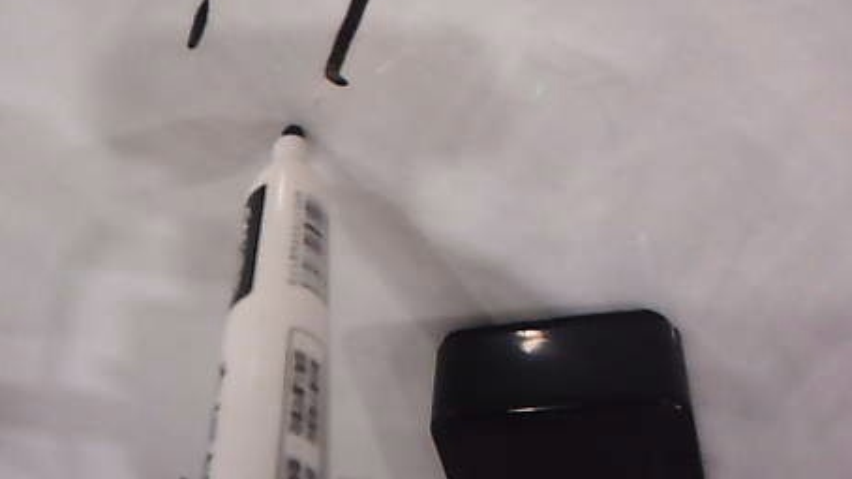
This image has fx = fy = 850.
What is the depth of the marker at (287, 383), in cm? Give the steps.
Actual span ≈ 1.4 cm
Endpoints: (221, 377), (327, 387)
Span in the image = √((327 − 221)² + (387 − 377)²) = 106 px
Distance = focal length × actual span ÷ span in the image = 850 × 1.4 ÷ 106 = 11.2 cm
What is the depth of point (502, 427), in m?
0.17
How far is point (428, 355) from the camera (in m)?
0.19
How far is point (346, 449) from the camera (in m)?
0.21
